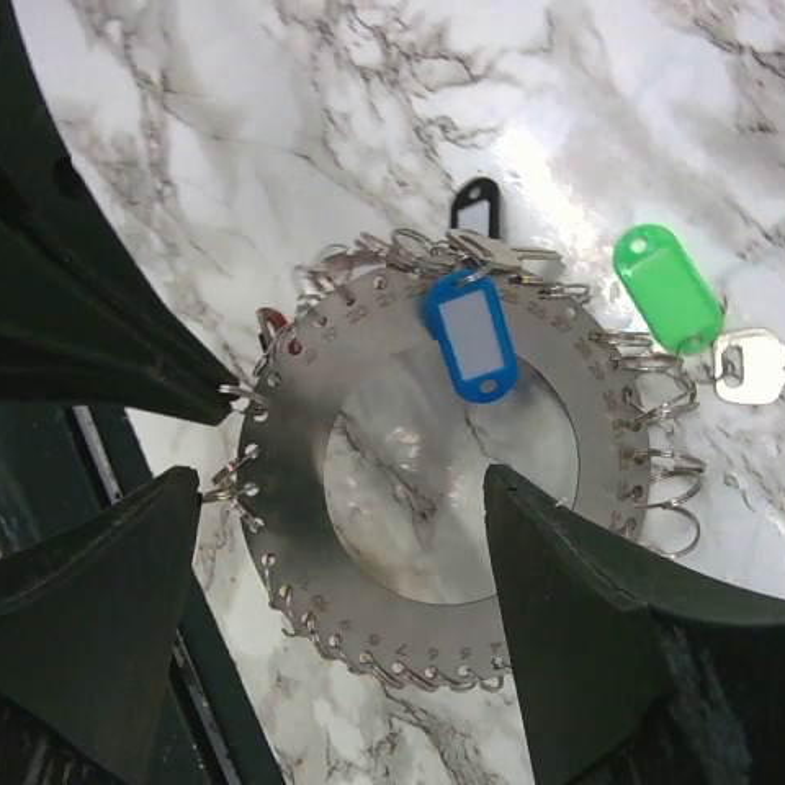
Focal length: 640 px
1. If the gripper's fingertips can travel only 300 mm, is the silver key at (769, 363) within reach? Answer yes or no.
yes
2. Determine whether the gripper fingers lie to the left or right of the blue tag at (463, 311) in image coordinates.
left
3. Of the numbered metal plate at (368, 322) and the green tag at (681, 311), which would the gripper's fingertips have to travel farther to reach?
the green tag
